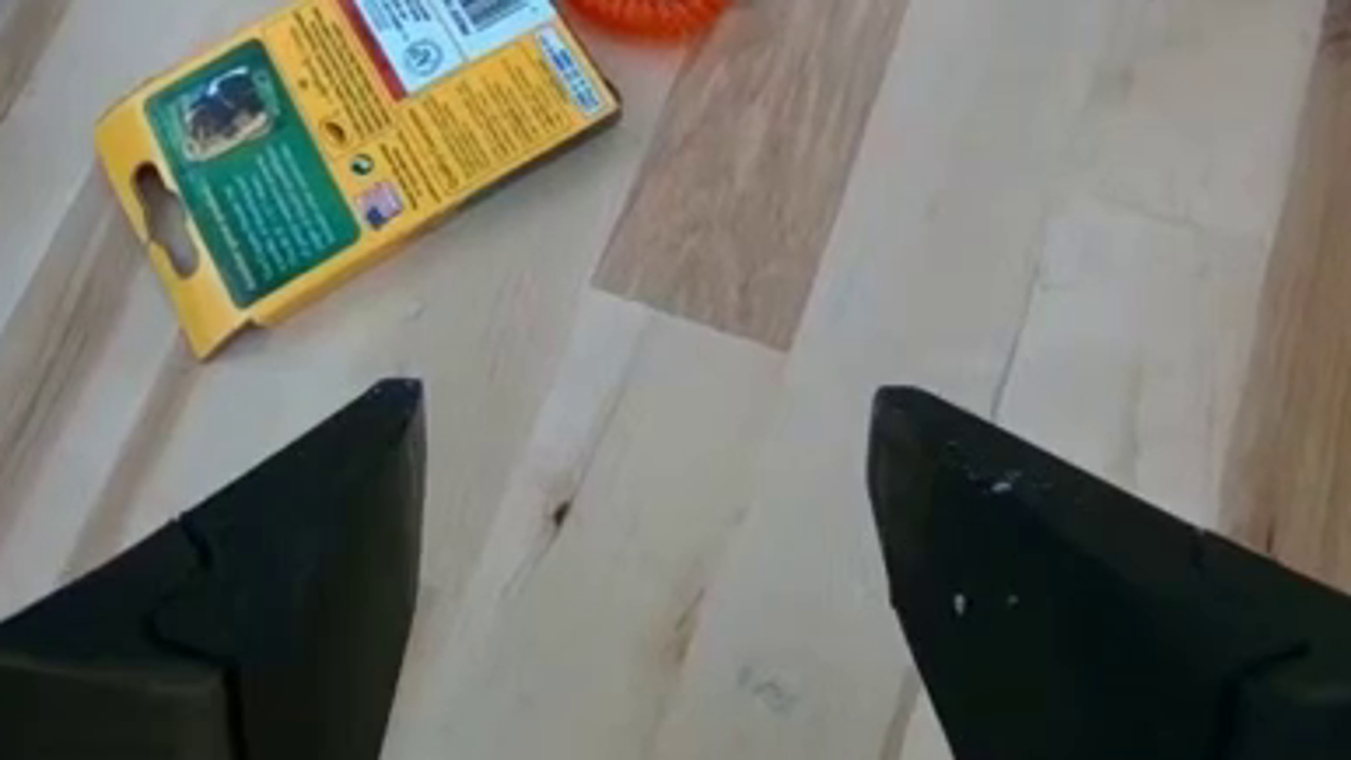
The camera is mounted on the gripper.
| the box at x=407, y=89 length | 11.2 centimeters |
